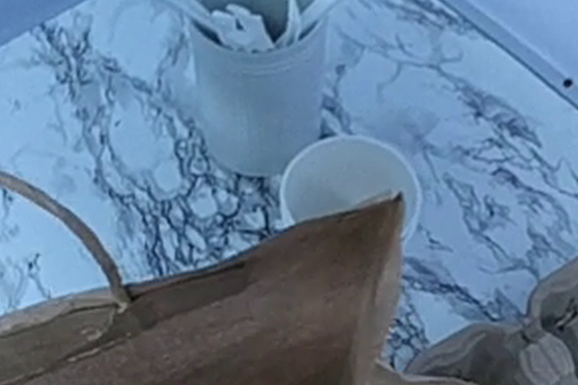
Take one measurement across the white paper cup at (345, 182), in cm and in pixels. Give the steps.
Real span ≈ 8.9 cm
Endpoints: (283, 175), (419, 192)
Span in pixels = √((419 − 283)² + (192 − 175)²) = 137 px
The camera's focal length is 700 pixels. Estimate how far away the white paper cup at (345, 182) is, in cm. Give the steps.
Distance = focal length × real span ÷ span in pixels = 700 × 8.9 ÷ 137 = 45.5 cm
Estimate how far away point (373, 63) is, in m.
0.67
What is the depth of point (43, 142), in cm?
61.3
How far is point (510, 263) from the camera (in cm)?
54.0
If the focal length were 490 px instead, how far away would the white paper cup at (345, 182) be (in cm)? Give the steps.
Distance = focal length × real span ÷ span in pixels = 490 × 8.9 ÷ 137 = 31.8 cm
